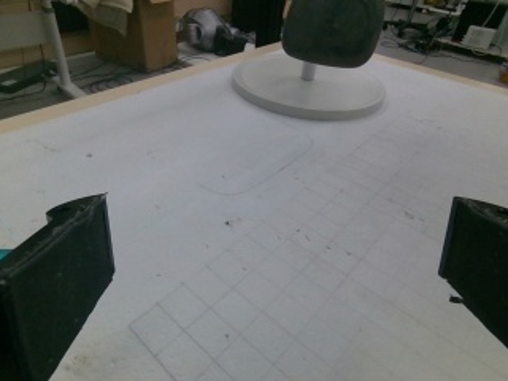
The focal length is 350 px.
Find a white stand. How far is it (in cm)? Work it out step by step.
Pixel: (340, 94)
Opposite edges: (233, 75), (381, 103)
Apparent size = sqrt((381 - 233)^2 + (103 - 75)^2) = 151 px
Real size ≈ 19.4 cm
Depth = focal length * real size / apparent size = 350 * 19.4 / 151 = 45.0 cm
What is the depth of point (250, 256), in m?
0.23
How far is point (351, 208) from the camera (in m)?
0.28
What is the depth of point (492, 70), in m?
2.77
